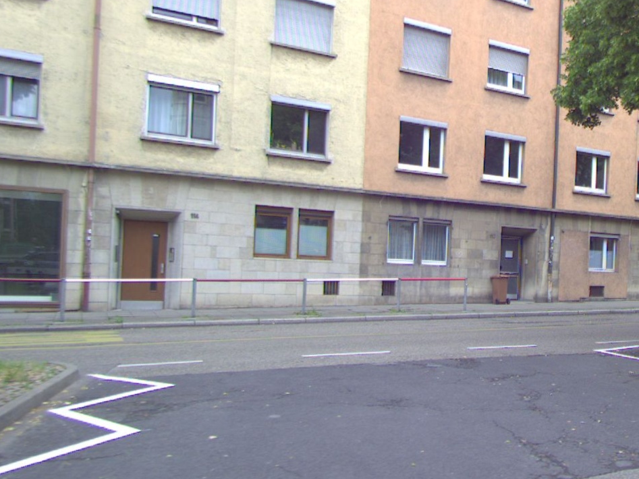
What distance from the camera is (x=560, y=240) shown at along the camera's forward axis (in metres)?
22.3

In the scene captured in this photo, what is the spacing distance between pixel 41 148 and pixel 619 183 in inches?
727

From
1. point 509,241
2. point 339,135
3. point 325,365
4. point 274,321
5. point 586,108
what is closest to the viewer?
point 325,365

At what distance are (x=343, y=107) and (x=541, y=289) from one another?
29.6 feet

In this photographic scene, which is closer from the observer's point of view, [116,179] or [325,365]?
[325,365]

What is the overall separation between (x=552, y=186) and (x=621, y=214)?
11.3ft

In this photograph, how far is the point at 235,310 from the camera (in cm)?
1657

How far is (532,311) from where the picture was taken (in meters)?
18.3

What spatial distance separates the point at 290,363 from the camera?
8875 mm

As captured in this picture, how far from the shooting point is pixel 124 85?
57.8ft

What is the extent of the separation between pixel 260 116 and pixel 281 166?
1.38m

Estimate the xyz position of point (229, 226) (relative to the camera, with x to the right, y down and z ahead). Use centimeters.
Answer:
(-229, -33, 1840)

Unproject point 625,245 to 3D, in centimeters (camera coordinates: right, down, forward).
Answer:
(1143, 19, 2336)

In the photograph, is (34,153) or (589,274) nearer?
(34,153)

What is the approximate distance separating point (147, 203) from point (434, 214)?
823 cm

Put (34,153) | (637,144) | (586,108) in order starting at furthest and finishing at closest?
(637,144), (34,153), (586,108)

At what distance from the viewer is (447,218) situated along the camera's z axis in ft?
68.0

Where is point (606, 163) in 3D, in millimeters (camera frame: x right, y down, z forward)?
(10474, -2729, 23074)

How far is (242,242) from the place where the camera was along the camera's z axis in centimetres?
1854

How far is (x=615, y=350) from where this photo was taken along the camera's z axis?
1039 cm

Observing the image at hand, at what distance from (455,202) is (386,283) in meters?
3.40

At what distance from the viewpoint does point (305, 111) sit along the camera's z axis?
19.3 metres

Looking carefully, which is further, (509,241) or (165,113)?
(509,241)
